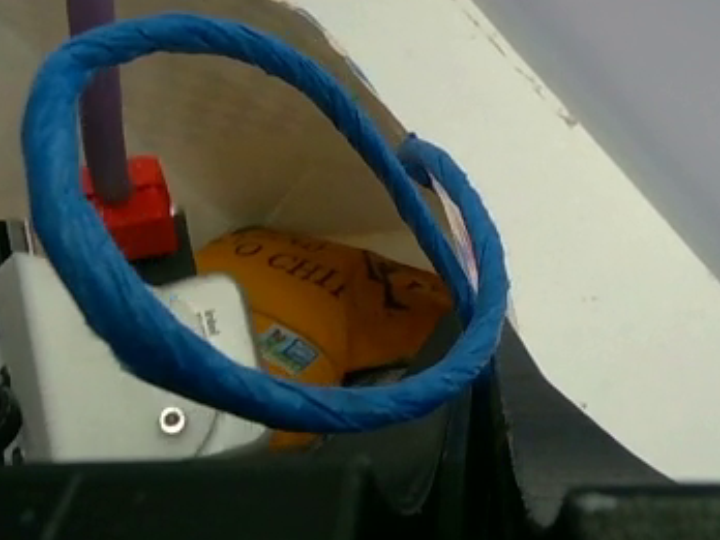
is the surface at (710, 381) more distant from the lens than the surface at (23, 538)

yes

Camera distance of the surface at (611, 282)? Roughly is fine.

The camera is 23 inches from the surface at (611, 282).

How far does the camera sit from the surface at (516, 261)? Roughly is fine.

The depth is 22 inches.

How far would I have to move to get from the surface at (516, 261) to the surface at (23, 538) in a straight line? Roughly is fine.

Roughly 22 inches in a straight line.

